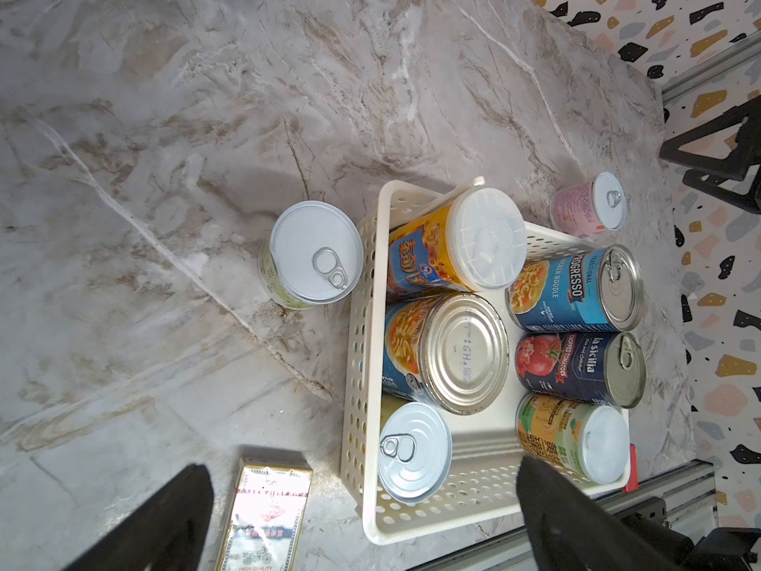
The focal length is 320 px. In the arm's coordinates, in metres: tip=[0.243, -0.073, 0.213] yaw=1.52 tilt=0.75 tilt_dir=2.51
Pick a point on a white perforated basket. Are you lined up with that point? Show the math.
White perforated basket: pixel (476, 494)
Where the gripper would land if it went straight down: (258, 392)
Error right in the image ≈ 0.188 m
Error up in the image ≈ -0.091 m
Image right, in the arm's axes = (cos(yaw), sin(yaw)) = (cos(1.52), sin(1.52)) = (0.051, 0.999)
Image up, in the arm's axes = (-sin(yaw), cos(yaw)) = (-0.999, 0.051)
Move = error right · image right + error up · image up = 0.188 · (0.051, 0.999) + (-0.091) · (-0.999, 0.051) = (0.100, 0.183) m
Target = tip + move = (0.243, -0.073) + (0.100, 0.183) = (0.343, 0.110) m
Distance to move = √(0.100² + 0.183²) = 0.209 m
Lined up (within 0.02 m)? 0.209 ≥ 0.02, so no
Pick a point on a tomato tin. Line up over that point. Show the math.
Tomato tin: pixel (590, 367)
Where the gripper would land if it went straight down: (258, 392)
Error right in the image ≈ 0.312 m
Error up in the image ≈ 0.015 m
Image right, in the arm's axes = (cos(yaw), sin(yaw)) = (cos(1.52), sin(1.52)) = (0.051, 0.999)
Image up, in the arm's axes = (-sin(yaw), cos(yaw)) = (-0.999, 0.051)
Move = error right · image right + error up · image up = 0.312 · (0.051, 0.999) + 0.015 · (-0.999, 0.051) = (0.001, 0.312) m
Target = tip + move = (0.243, -0.073) + (0.001, 0.312) = (0.244, 0.239) m
Distance to move = √(0.001² + 0.312²) = 0.312 m
Lined up already (within 0.02 m)? 0.312 ≥ 0.02, so no
